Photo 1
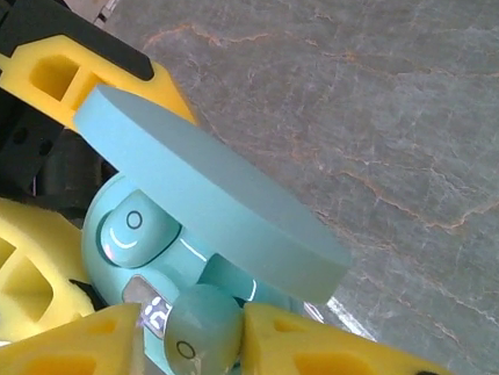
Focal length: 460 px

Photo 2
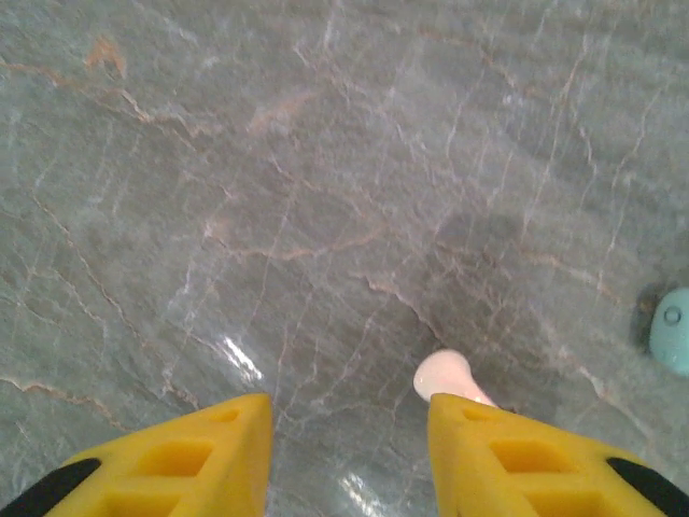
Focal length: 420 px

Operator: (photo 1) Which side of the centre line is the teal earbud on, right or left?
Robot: left
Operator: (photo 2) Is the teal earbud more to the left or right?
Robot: right
